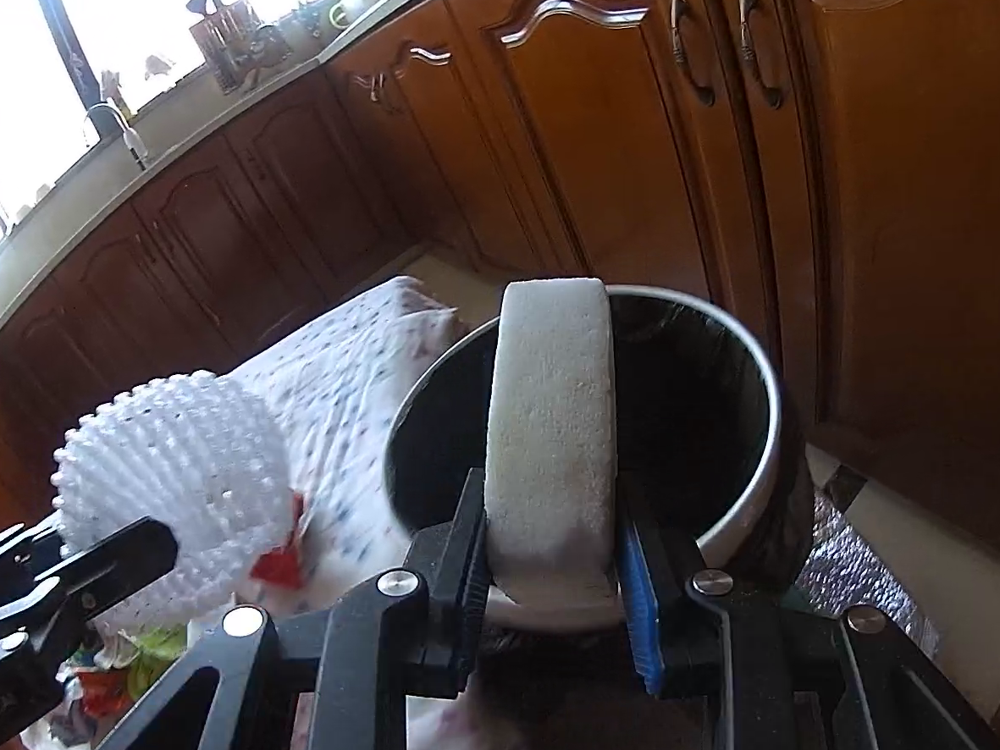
<question>If a tape measure were stretched from the black liner to the white sponge block at (550, 429), which way would it unroll in the image, right or left? Format: JSON</question>
<answer>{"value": "left"}</answer>
<question>With one ping from a sonar on the camera, would it pick up the echo off the black liner after the one off the white sponge block at (550, 429)? Format: JSON</question>
<answer>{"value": "yes"}</answer>
<question>If a scanner moves across this frame left to right, which of the black liner or the white sponge block at (550, 429) gets scanned earlier? Format: JSON</question>
<answer>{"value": "the white sponge block"}</answer>
<question>If the camera's near clipping plane were pushed steadily outward, which of the white sponge block at (550, 429) or the black liner would get clipped first? Format: JSON</question>
<answer>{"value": "the white sponge block"}</answer>
